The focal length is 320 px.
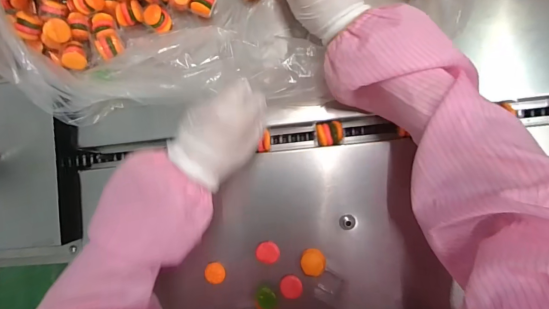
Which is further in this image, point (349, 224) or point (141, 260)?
point (349, 224)

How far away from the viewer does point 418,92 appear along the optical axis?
0.314m

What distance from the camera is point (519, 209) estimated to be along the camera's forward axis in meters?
0.251

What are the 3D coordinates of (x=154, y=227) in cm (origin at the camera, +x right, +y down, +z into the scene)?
(-11.1, 6.7, 29.2)

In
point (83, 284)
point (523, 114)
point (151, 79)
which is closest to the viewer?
point (83, 284)

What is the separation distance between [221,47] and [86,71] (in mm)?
202

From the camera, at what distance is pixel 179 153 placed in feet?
0.987

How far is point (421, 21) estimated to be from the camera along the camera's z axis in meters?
0.318

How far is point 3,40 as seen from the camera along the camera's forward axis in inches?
14.22

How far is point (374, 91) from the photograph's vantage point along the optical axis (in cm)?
35.6

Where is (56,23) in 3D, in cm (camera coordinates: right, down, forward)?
(-27.8, -16.7, 38.8)

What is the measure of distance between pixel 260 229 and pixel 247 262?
0.047m

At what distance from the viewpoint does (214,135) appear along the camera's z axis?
0.988 feet

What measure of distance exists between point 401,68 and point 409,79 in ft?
0.047

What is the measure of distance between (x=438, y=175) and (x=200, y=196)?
225 mm

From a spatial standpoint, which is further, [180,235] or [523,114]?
[523,114]

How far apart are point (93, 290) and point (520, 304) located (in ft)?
1.129

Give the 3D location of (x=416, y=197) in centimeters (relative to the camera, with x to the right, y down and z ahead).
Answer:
(14.0, 4.2, 33.0)

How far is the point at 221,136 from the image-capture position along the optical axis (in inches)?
11.81

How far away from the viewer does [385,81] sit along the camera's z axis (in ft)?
1.068

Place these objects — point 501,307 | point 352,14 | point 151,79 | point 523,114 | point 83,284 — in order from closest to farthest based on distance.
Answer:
point 501,307 → point 83,284 → point 352,14 → point 151,79 → point 523,114

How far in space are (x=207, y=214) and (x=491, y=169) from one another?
25.6 centimetres
